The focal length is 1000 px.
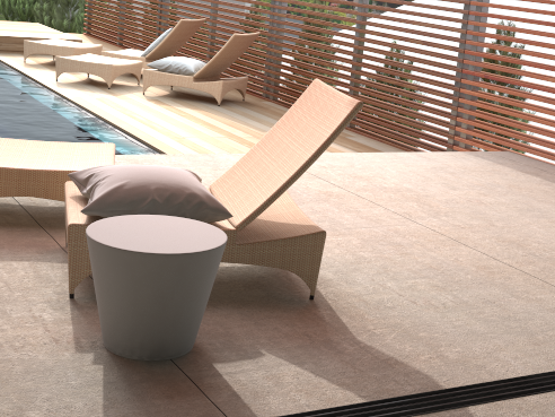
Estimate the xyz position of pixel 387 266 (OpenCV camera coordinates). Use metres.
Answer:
(0.51, 0.27, 4.68)

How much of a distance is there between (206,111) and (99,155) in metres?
5.58

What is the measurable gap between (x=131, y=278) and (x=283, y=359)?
617 millimetres

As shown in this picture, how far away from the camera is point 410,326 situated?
12.9ft

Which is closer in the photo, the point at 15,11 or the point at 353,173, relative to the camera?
the point at 353,173

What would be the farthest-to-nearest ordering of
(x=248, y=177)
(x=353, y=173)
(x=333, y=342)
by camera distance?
(x=353, y=173), (x=248, y=177), (x=333, y=342)

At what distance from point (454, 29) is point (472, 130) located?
0.91 metres

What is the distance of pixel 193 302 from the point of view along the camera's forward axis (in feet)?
11.0

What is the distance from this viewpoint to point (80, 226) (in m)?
3.82

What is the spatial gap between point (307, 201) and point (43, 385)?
9.30ft

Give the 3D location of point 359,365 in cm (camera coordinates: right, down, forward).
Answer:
(28, 54, 350)

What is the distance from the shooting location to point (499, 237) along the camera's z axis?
537 cm

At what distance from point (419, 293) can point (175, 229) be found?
1304mm

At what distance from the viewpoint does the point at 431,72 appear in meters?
9.02

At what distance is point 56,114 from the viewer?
9622mm

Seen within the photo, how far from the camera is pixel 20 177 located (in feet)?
15.4

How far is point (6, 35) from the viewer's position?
1407 centimetres

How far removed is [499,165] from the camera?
24.5 feet

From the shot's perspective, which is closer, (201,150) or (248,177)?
(248,177)

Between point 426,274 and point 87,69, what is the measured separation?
7.83 metres

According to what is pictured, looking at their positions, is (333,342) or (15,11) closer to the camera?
(333,342)

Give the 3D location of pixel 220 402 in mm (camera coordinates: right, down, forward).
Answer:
(-171, 587, 3132)

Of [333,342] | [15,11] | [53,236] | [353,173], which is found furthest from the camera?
[15,11]
